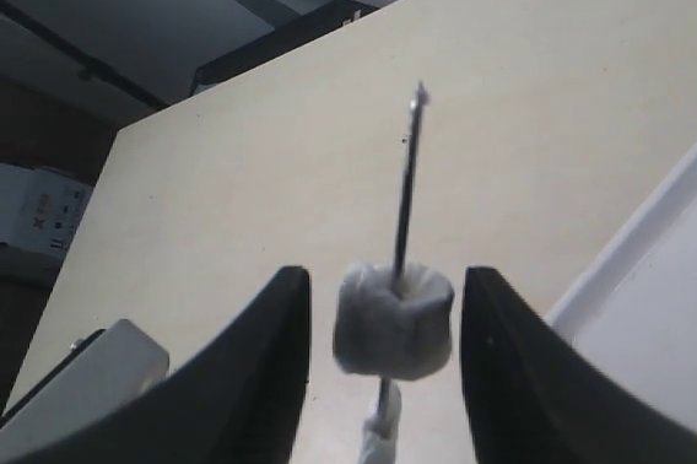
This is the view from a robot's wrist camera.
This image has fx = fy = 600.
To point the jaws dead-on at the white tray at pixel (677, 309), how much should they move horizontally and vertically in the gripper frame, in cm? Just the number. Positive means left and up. (-15.1, -11.7)
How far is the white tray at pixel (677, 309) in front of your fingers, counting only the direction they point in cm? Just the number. 16.3
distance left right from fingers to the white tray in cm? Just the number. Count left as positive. -15.1
